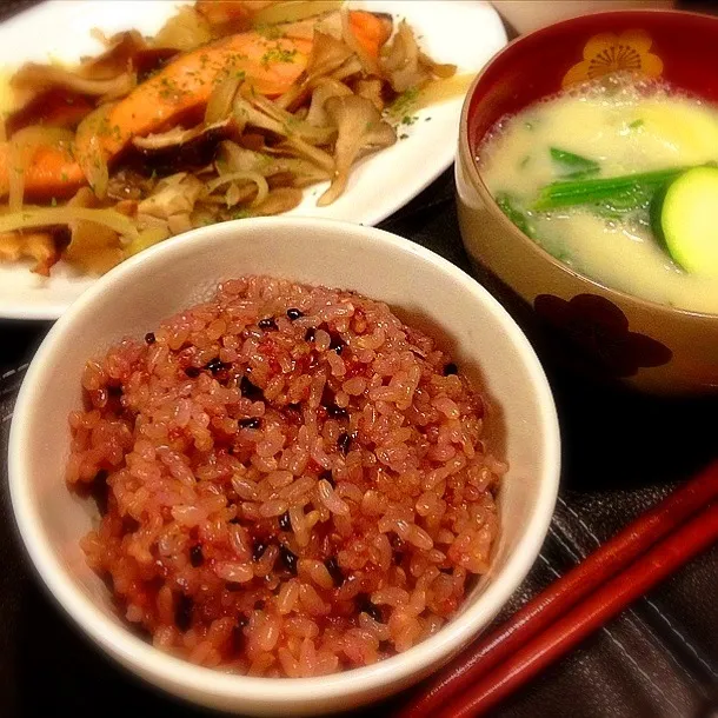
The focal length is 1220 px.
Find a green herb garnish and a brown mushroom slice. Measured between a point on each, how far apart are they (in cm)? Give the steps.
Green herb garnish: at (604, 190), depth: about 32.4 cm
Brown mushroom slice: at (353, 138), depth: about 38.9 cm
Offset in the image plane: about 7.2 cm
Depth offset = 38.9 - 32.4 = 6.5 cm
Total distance = sqrt(offset in the image plane^2 + depth offset^2) = sqrt(7.2^2 + 6.5^2) = 9.7 cm
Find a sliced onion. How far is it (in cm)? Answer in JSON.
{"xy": [94, 150], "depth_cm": 38.3}
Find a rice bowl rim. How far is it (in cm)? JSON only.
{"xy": [239, 683], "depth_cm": 23.1}
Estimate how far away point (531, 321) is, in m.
0.299
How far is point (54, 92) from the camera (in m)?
0.400
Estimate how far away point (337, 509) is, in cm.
24.8
